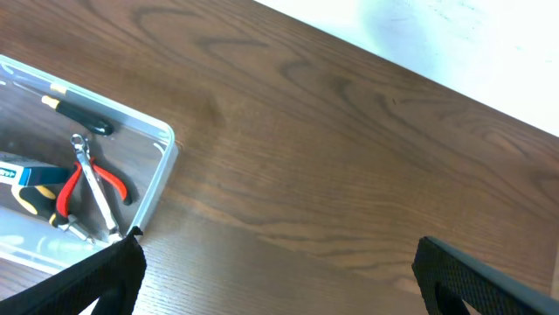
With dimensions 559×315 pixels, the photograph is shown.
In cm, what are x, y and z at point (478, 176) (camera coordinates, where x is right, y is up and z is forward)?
(34.6, -3.4, 48.3)

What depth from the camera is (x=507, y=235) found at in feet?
1.557

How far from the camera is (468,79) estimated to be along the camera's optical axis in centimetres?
46.4

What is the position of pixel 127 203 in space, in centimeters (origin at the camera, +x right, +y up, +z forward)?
(-20.6, -6.5, 39.1)

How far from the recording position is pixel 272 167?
0.434m

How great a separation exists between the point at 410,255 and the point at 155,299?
383 millimetres

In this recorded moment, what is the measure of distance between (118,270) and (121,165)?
0.365 metres

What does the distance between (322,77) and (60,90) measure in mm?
372

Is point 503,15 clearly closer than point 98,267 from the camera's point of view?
No

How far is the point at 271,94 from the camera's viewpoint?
452 mm

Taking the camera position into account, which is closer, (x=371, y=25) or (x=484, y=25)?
(x=484, y=25)

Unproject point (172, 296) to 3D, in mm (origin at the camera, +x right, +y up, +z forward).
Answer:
(-144, -192, 388)

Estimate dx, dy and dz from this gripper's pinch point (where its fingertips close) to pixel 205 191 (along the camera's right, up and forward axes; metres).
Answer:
(-0.104, -0.016, 0.320)

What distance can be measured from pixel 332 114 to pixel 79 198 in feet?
1.279

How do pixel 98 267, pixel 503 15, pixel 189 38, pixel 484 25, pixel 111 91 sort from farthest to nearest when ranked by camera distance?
1. pixel 189 38
2. pixel 111 91
3. pixel 484 25
4. pixel 503 15
5. pixel 98 267

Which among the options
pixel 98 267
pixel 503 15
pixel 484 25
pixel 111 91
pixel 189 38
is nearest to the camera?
pixel 98 267

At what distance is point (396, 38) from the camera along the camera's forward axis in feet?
1.429

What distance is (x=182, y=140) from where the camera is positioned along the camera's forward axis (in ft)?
1.383

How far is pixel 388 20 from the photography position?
0.410m

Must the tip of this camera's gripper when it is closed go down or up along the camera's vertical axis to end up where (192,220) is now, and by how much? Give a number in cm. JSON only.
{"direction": "down", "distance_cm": 5.8}

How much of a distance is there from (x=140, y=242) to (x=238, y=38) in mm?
342

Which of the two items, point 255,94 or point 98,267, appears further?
point 255,94

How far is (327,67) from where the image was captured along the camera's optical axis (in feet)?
1.551

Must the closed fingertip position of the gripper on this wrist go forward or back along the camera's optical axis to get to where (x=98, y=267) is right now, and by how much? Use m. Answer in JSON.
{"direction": "back", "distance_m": 0.021}

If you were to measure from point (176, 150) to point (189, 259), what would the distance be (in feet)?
0.513

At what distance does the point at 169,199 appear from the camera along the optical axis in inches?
15.99

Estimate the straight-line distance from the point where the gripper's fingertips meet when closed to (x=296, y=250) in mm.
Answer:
344
